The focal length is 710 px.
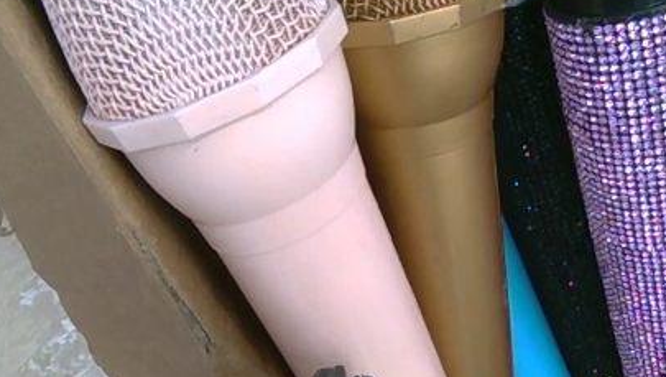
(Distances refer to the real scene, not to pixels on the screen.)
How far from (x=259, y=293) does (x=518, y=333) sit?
0.372 feet

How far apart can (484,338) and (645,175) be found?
0.06 meters

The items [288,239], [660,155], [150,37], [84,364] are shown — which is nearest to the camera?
[150,37]

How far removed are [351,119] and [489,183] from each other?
5.3cm

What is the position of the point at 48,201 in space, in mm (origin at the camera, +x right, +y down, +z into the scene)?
(-55, 3, 142)

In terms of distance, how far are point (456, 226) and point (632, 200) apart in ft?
0.14

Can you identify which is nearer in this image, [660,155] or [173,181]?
[173,181]

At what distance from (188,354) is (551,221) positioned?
0.12m

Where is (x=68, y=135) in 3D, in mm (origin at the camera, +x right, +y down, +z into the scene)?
(-46, -9, 128)

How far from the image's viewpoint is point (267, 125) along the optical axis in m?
0.12

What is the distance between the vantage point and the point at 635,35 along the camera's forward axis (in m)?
0.15

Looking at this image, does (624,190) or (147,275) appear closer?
(147,275)

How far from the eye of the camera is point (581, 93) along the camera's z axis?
0.534ft

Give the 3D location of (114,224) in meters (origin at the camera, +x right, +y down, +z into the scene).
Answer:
(-0.040, 0.007, 0.135)

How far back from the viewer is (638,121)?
15.7 cm

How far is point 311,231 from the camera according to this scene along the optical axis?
136 millimetres

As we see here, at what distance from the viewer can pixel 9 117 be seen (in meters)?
0.13

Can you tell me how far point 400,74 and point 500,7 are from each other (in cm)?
2.5

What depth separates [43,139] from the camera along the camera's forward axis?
0.13m

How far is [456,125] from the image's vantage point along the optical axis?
0.16 metres

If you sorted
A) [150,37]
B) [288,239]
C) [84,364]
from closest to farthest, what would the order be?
[150,37] < [288,239] < [84,364]

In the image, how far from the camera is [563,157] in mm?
193

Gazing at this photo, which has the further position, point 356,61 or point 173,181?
point 356,61
